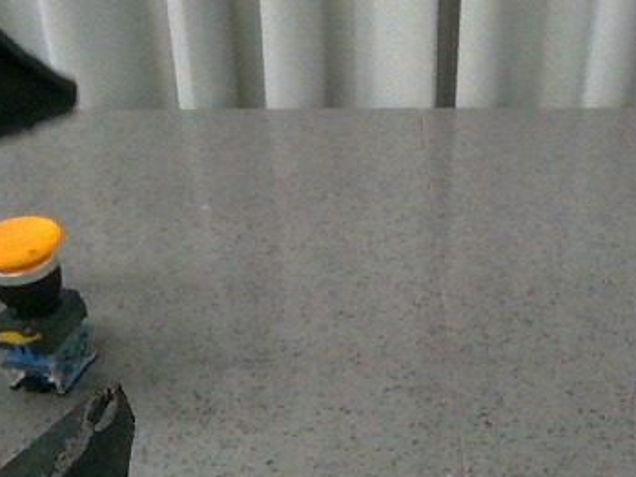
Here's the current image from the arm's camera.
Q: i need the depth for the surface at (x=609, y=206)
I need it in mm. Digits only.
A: 490
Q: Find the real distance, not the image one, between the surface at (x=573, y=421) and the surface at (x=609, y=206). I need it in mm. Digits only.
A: 219
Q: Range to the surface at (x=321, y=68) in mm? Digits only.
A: 685
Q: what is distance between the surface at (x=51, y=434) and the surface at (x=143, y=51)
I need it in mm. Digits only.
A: 675
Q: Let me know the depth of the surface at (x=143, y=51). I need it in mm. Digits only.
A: 714
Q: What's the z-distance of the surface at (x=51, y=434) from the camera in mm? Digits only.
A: 86
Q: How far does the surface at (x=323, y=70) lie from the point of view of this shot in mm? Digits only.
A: 688
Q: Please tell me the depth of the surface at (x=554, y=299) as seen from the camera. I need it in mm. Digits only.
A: 398
